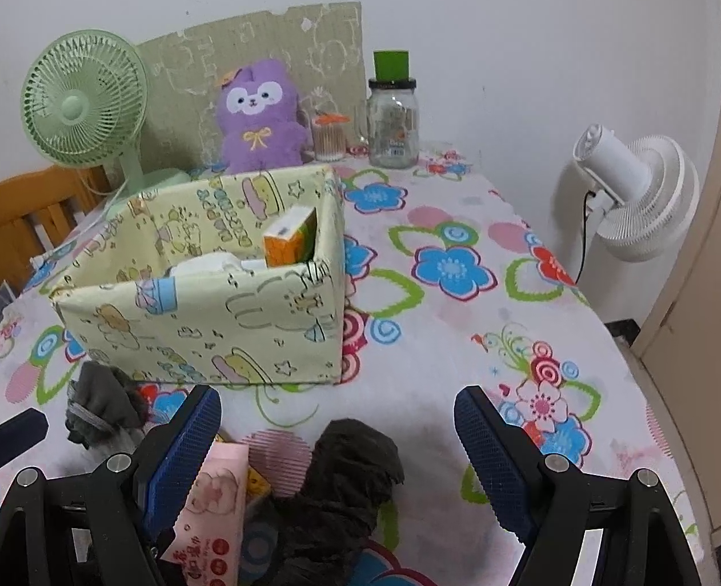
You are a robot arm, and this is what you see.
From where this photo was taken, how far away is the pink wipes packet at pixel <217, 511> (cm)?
13.7cm
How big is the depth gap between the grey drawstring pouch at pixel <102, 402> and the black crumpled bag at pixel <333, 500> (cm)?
3.2cm
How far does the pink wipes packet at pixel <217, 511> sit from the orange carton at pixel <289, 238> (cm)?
17.1cm
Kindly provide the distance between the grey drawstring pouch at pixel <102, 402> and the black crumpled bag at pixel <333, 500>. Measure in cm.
16.5cm
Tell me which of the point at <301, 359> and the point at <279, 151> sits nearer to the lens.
The point at <301, 359>
